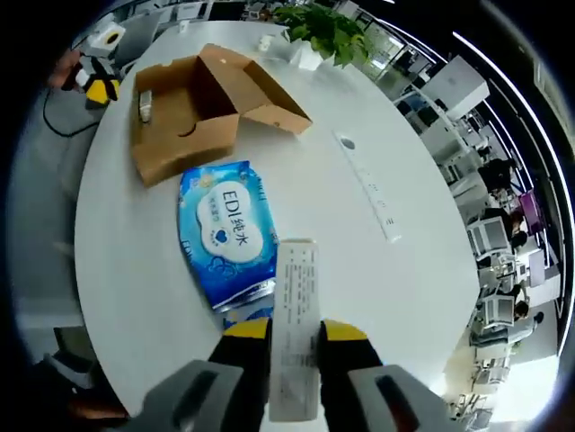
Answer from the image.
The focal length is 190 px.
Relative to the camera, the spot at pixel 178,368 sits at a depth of 6.4 inches.
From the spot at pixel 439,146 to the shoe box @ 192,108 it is 120.5 inches.
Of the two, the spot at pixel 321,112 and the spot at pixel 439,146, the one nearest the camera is the spot at pixel 321,112.
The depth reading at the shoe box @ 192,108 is 11.4 inches.
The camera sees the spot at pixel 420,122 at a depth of 107.4 inches.
